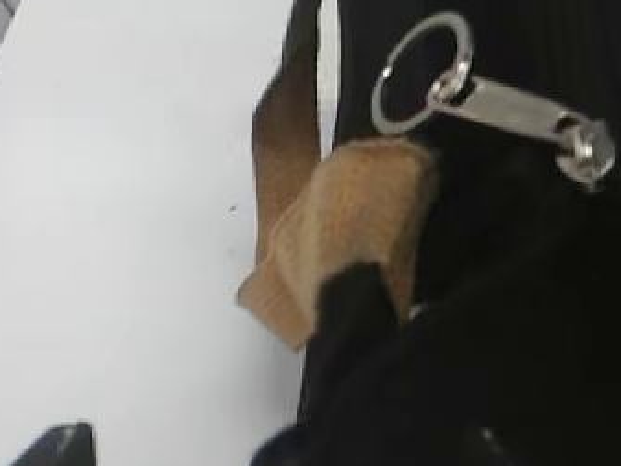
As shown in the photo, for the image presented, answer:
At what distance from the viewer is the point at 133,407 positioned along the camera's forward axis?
29.0 centimetres

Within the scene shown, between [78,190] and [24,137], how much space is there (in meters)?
0.04

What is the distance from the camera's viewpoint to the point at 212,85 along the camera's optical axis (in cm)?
35.3

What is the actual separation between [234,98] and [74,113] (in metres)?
0.07

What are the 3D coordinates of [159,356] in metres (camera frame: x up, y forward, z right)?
(-0.041, 0.298, -0.050)

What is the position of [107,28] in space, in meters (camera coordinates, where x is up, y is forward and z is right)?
(0.087, 0.384, -0.086)

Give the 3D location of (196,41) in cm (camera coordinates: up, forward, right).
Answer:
(7.8, 36.7, -4.6)

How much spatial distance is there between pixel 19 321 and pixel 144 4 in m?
0.15

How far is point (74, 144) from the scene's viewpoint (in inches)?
13.97

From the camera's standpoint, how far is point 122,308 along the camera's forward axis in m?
0.31

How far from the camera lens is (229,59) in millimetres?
358

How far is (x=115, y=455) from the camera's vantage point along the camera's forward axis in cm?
28.2

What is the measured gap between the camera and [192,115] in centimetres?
34.8

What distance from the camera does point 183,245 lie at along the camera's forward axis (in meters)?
0.32

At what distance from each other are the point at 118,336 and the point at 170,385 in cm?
2.8

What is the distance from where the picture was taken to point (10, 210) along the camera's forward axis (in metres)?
0.34
